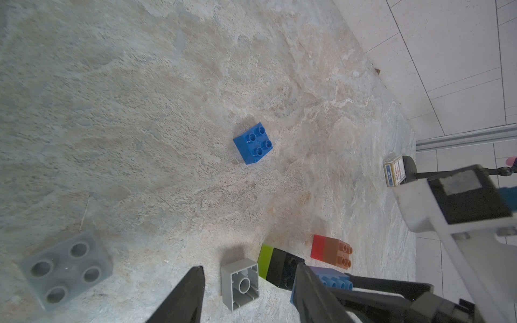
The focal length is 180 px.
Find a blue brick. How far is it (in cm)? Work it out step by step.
Pixel: (253, 143)
Opposite edges: (240, 153), (267, 136)
Apparent size = √((267 - 240)² + (153 - 136)²) = 32 px
Physical size ≈ 3.6 cm
Distance from the camera = focal length × physical size / apparent size = 180 × 3.6 / 32 = 20.2 cm
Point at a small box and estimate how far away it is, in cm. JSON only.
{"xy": [394, 175], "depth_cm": 43.3}
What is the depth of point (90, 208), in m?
0.12
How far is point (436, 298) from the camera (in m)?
0.12
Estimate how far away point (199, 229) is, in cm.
16.6
